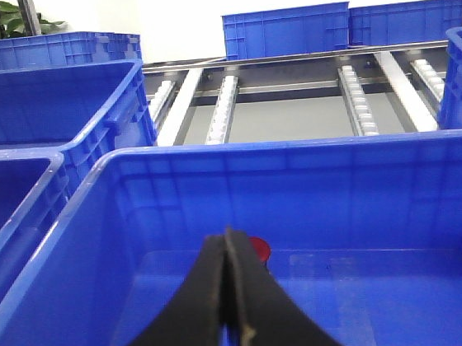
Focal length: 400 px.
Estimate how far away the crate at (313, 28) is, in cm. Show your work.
True span ≈ 39.4 cm
Opposite edges: (224, 38), (347, 25)
Span in the image = sqrt((347 - 224)^2 + (38 - 25)^2) = 124 px
Depth = focal length * true span / span in the image = 400 * 39.4 / 124 = 127.1 cm
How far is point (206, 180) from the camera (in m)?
0.47
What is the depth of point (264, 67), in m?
1.03
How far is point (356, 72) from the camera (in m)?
1.00
